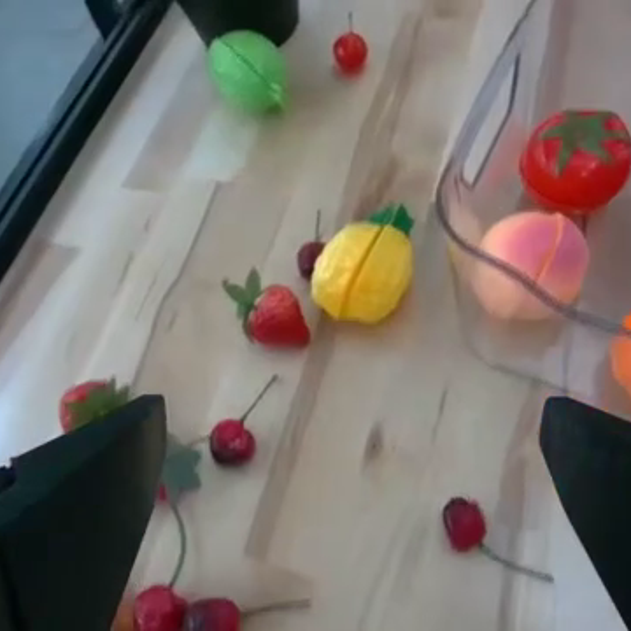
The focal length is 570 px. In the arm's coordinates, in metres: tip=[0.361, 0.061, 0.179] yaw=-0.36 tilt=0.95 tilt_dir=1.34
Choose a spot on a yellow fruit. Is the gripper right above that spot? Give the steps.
Yellow fruit: at (363, 265)
Going straight down, the gripper lands at: (403, 576)
Error right in the picture ≈ -0.004 m
Error up in the picture ≈ 0.135 m
Picture right, in the arm's axes = (cos(yaw), sin(yaw)) = (cos(-0.36), sin(-0.36)) = (0.936, -0.352)
Picture up, in the arm's axes = (-sin(yaw), cos(yaw)) = (0.352, 0.936)
Move = error right * picture right + error up * picture up = -0.004 * (0.936, -0.352) + 0.135 * (0.352, 0.936) = (0.044, 0.128) m
Goal = tip + move = (0.361, 0.061) + (0.044, 0.128) = (0.405, 0.189) m
Distance to move = sqrt(0.044^2 + 0.128^2) = 0.135 m
Lined up (within 0.02 m)? 0.135 >= 0.02, so no
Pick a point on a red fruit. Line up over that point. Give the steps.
Red fruit: at (465, 523)
Going straight down, the gripper lands at: (403, 576)
Error right in the picture ≈ 0.029 m
Error up in the picture ≈ 0.017 m
Picture right, in the arm's axes = (cos(yaw), sin(yaw)) = (cos(-0.36), sin(-0.36)) = (0.936, -0.352)
Picture up, in the arm's axes = (-sin(yaw), cos(yaw)) = (0.352, 0.936)
Move = error right * picture right + error up * picture up = 0.029 * (0.936, -0.352) + 0.017 * (0.352, 0.936) = (0.033, 0.006) m
Goal = tip + move = (0.361, 0.061) + (0.033, 0.006) = (0.394, 0.067) m
Distance to move = sqrt(0.033^2 + 0.006^2) = 0.034 m
Lined up before the move (within 0.02 m)? 0.034 >= 0.02, so no
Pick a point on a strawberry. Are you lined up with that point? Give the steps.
Strawberry: at (270, 314)
Going straight down, the gripper lands at: (403, 576)
Error right in the picture ≈ -0.055 m
Error up in the picture ≈ 0.124 m
Picture right, in the arm's axes = (cos(yaw), sin(yaw)) = (cos(-0.36), sin(-0.36)) = (0.936, -0.352)
Picture up, in the arm's axes = (-sin(yaw), cos(yaw)) = (0.352, 0.936)
Move = error right * picture right + error up * picture up = -0.055 * (0.936, -0.352) + 0.124 * (0.352, 0.936) = (-0.008, 0.135) m
Goal = tip + move = (0.361, 0.061) + (-0.008, 0.135) = (0.353, 0.196) m
Distance to move = sqrt((-0.008)^2 + 0.135^2) = 0.135 m
Lined up (within 0.02 m)? 0.135 >= 0.02, so no
